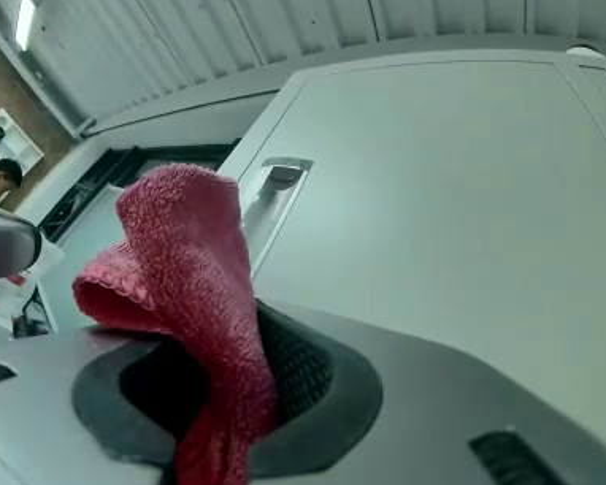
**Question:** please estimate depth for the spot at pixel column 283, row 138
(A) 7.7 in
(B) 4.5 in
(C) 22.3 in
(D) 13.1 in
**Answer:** (A) 7.7 in

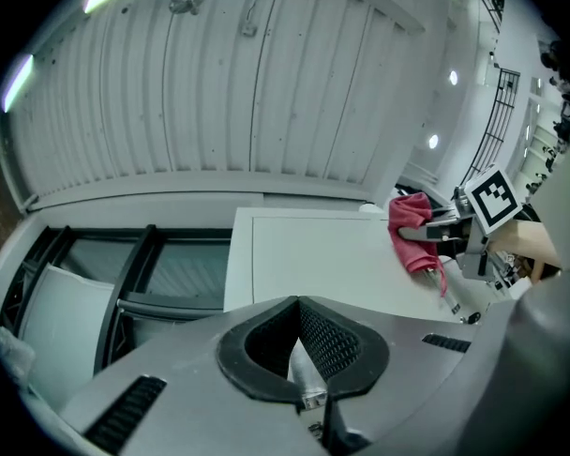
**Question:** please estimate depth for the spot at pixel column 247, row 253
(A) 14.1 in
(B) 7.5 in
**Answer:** (B) 7.5 in

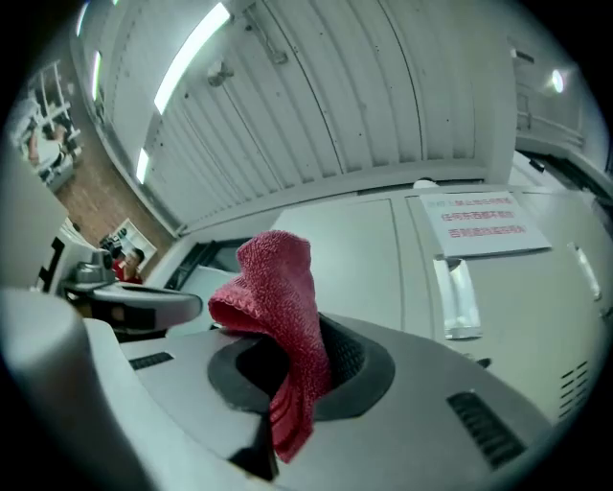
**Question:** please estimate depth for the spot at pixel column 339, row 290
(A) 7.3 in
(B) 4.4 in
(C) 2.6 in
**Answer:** (A) 7.3 in

